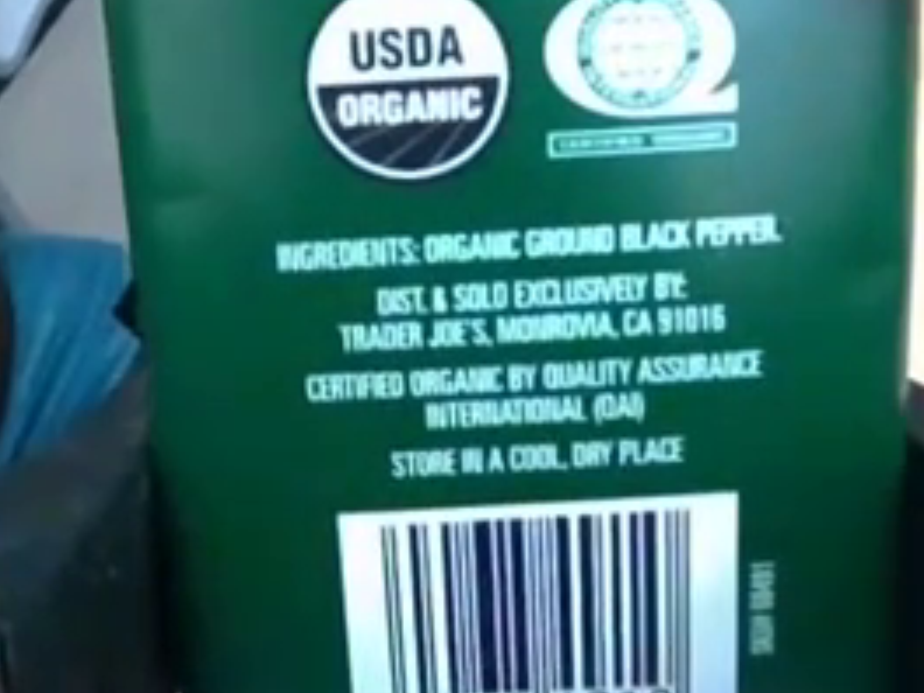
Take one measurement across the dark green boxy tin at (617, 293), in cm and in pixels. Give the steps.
Actual size: about 5.4 cm
Opposite edges: (141, 314), (907, 281)
Size in the image = sqrt((907 - 141)^2 + (314 - 281)^2) = 767 px
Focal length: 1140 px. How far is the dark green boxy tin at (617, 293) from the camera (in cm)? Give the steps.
Distance = focal length * actual size / size in the image = 1140 * 5.4 / 767 = 8.0 cm
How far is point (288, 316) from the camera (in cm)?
7.9
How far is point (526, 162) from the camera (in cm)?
7.7
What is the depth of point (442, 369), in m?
0.080
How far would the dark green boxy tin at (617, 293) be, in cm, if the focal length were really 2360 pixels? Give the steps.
Distance = focal length * actual size / size in the image = 2360 * 5.4 / 767 = 16.6 cm
